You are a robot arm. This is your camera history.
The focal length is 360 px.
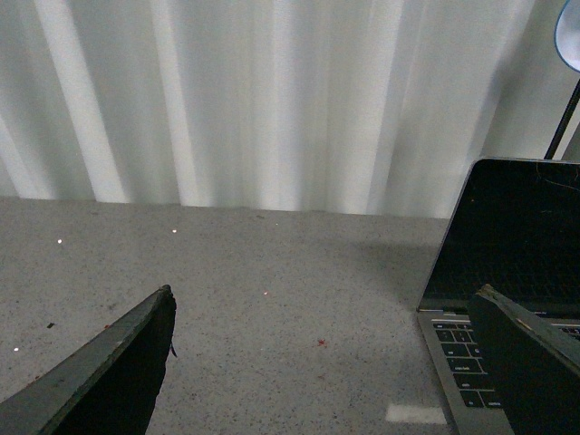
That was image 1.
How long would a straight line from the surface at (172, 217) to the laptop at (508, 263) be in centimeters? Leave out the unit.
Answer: 49.2
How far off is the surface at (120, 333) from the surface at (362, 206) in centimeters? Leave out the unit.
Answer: 58.5
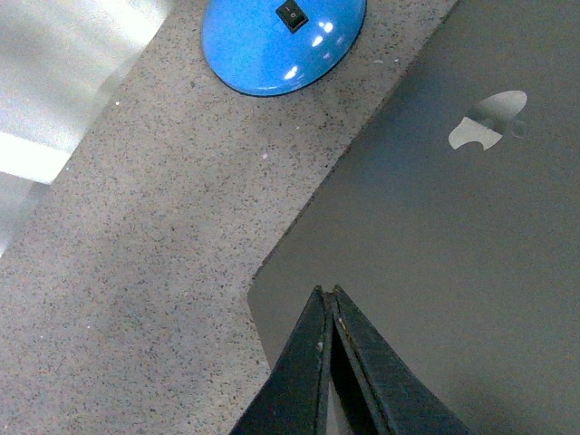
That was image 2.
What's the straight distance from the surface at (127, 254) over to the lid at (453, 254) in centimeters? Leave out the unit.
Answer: 25.2
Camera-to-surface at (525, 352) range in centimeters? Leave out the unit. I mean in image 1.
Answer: 7.9
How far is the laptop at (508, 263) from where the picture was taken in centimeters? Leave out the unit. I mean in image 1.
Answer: 38.4
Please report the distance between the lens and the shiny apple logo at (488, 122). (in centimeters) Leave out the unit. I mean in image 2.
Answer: 22.2
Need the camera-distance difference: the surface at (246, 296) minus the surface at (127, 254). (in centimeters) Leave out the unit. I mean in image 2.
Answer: -4.6
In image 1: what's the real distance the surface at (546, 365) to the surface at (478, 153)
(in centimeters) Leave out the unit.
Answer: 59.1
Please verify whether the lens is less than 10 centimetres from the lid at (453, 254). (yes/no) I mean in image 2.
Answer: No
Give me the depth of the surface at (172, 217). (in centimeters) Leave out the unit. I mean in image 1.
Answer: 61.3
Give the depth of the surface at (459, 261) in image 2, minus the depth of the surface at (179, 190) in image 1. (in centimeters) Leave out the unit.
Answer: -42.4
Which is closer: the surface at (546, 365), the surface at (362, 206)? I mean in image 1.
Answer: surface at (546, 365)
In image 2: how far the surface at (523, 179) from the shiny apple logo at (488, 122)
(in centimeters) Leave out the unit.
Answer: 4.2
